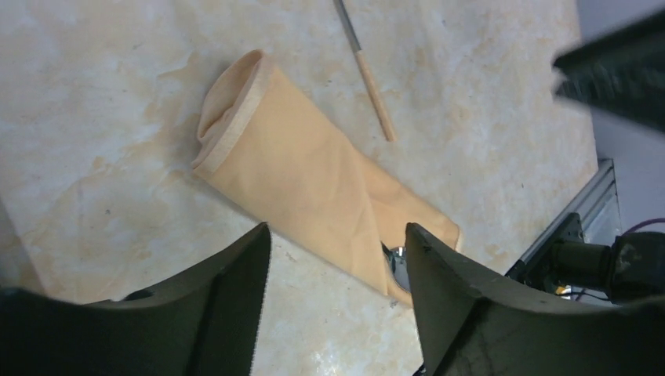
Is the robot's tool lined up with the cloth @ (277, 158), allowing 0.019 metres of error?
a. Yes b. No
b.
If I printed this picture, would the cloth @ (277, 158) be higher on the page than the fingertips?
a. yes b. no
a.
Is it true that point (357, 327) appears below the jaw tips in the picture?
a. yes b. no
a.
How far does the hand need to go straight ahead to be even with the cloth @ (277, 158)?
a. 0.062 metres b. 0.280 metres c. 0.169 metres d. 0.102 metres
a.
